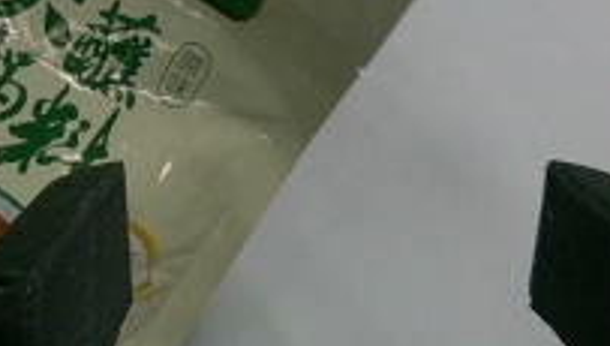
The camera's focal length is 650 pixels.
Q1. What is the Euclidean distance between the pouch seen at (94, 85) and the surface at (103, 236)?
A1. Roughly 0.08 metres.

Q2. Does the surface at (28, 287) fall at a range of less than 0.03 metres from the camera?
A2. No.

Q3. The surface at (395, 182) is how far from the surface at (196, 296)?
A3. Roughly 0.10 metres.

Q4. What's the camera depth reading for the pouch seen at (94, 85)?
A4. Roughly 0.16 metres.

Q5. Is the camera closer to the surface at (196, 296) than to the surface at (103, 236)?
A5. No.

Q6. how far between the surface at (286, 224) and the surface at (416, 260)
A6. Roughly 0.05 metres.

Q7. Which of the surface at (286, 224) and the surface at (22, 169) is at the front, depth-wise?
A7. The surface at (22, 169).

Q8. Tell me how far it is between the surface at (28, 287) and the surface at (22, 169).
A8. Roughly 0.10 metres.

